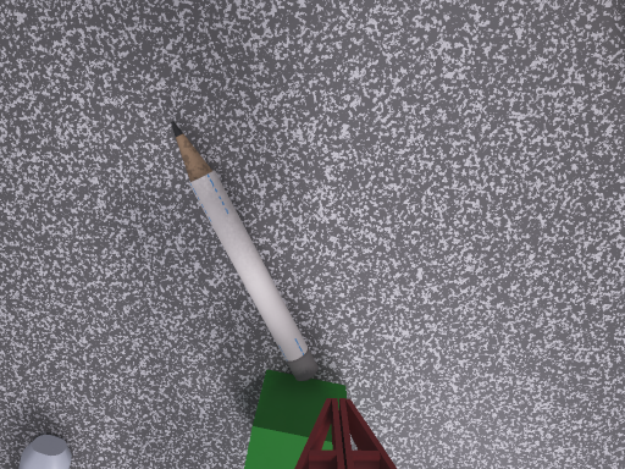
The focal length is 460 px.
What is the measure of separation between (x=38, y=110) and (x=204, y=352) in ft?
0.33

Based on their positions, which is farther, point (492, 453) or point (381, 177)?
point (492, 453)

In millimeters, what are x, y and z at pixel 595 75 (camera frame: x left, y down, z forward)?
(-83, -47, 137)

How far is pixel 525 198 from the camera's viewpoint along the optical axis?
149 mm

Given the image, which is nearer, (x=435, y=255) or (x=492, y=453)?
(x=435, y=255)

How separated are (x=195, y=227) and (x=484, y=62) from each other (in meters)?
0.10

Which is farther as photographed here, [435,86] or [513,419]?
[513,419]

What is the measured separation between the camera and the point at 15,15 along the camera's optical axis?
140mm

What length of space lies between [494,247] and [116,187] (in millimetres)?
128

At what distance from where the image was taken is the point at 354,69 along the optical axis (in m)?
0.14

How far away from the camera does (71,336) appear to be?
0.569 ft

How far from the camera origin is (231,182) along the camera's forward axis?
0.15 metres

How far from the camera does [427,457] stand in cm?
18.2

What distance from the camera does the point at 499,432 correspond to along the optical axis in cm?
17.7

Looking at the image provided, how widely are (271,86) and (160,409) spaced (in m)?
0.13

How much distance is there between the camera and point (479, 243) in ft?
0.51

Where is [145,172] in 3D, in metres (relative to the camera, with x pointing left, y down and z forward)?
(0.055, -0.020, 0.153)
